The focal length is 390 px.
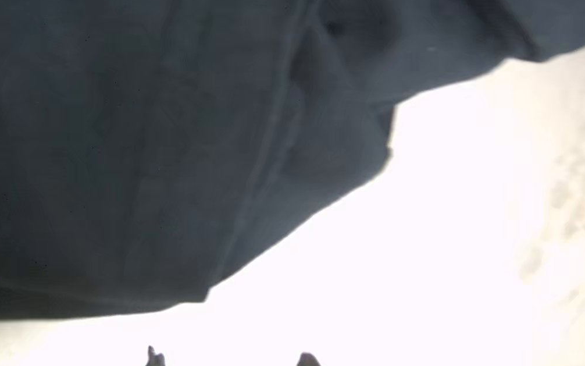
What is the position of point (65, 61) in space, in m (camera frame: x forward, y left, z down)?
(0.075, 0.048, -0.024)

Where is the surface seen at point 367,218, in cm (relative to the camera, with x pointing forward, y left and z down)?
(15.0, -2.6, 1.1)

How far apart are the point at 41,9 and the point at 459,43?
10.8cm

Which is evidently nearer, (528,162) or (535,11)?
(535,11)

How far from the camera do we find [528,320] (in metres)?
0.20

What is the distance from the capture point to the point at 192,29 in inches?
3.12

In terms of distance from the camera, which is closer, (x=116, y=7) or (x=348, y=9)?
(x=116, y=7)

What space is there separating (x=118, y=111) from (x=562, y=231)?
191 mm

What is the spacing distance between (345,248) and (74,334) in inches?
3.77

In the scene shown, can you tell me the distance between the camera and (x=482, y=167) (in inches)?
6.47

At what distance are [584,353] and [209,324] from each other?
0.618 ft

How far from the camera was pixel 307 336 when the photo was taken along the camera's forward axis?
6.08 inches

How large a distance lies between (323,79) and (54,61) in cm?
6.1

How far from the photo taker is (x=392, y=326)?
0.17m

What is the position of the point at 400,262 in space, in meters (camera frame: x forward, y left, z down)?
(0.162, -0.040, 0.028)

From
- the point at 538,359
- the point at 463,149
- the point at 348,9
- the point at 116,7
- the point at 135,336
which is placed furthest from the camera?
the point at 538,359

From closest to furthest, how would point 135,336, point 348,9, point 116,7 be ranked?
point 116,7 → point 348,9 → point 135,336

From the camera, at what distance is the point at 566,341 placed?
0.21 meters

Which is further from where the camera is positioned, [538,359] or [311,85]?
[538,359]

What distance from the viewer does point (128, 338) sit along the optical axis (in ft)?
0.42

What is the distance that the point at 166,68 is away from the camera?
0.08m

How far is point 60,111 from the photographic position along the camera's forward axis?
3.02 inches

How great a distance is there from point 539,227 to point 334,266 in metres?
0.10
